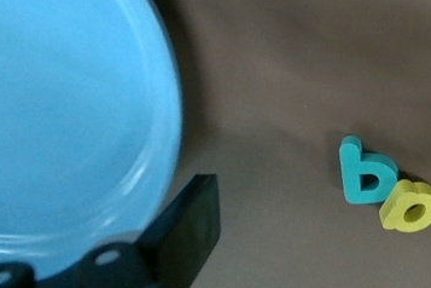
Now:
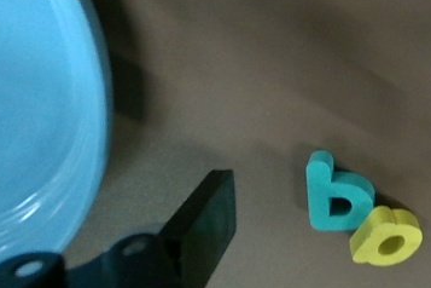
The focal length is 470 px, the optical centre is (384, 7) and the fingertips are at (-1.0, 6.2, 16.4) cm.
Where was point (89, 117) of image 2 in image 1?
[162, 116]
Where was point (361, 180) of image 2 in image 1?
[385, 159]
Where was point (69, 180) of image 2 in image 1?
[149, 166]
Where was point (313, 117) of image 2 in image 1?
[342, 109]
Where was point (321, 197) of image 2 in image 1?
[353, 175]
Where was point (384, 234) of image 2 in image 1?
[408, 202]
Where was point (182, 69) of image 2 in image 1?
[234, 72]
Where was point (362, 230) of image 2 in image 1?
[389, 201]
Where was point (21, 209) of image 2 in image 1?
[118, 189]
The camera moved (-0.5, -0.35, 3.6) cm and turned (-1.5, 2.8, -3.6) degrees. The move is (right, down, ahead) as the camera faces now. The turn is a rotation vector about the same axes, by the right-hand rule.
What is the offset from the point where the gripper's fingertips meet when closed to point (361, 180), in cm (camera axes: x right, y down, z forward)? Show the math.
Match in image 1: (385, 159)
Lens distortion: small
Corrected for the turn = (385, 159) rotated by (1.5, -2.8, 3.6) degrees = (353, 145)
Shift in y = 145 - 180 = -35 px
Pixels from centre = 145 - 7 = 138 px
Depth = (focal length * move down - pixels from centre * move ahead) / shift = (470 * (-0.35) - 138 * 3.6) / (-35) = (-164.5 - 496.8) / (-35) = -661.3 / (-35) = 18.9 cm
Right of the camera = (x - centre x) * depth / focal length = (361 - 384) * 18.9 / 470 = -0.9 cm
Down from the camera = (y - centre y) * depth / focal length = (180 - 7) * 18.9 / 470 = 7.0 cm
From the fingertips = (right, down, depth) - fingertips = (-0.9, 7.0, 18.9) - (-1.0, 6.2, 16.4) = (0.1, 0.8, 2.5) cm
Would the fingertips close on that exact spot? no
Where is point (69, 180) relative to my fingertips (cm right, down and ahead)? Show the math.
Match in image 1: (149, 166)
Lens distortion: small
Corrected for the turn = (149, 166) rotated by (1.5, -2.8, 3.6) degrees = (112, 140)
Shift in x = 112 - 69 = 43 px
Pixels from centre = 112 - 384 = -272 px
Depth = (focal length * move right - pixels from centre * move ahead) / shift = (470 * (-0.5) - (-272) * 3.6) / 43 = (-235 - (-979.2)) / 43 = 744.2 / 43 = 17.3 cm
Right of the camera ~ -11.7 cm
Down from the camera ~ 6.5 cm
From the fingertips = (right, down, depth) - fingertips = (-11.7, 6.5, 17.3) - (-1.0, 6.2, 16.4) = (-10.7, 0.3, 0.9) cm
Would the fingertips close on that exact spot? no
